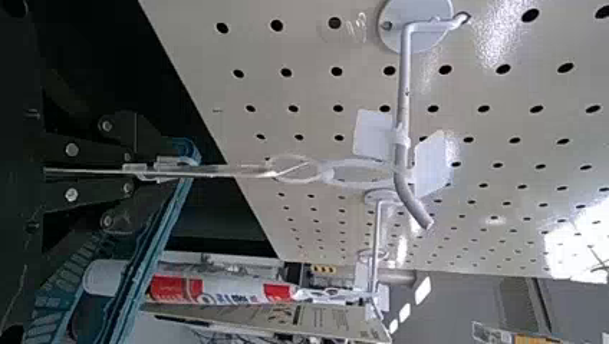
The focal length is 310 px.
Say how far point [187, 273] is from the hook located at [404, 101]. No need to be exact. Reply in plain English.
Around 22cm, point to point.
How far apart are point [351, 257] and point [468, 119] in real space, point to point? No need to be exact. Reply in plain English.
Best guess: 29cm.
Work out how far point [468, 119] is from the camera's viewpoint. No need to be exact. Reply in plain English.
Estimated at 20cm.
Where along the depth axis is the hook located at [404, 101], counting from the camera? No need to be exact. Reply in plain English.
I'd say 12cm.
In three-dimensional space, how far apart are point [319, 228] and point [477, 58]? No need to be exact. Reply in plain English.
It comes to 25cm.
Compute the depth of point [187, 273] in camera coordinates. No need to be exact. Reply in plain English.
Estimated at 25cm.
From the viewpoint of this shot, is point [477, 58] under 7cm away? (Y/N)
N
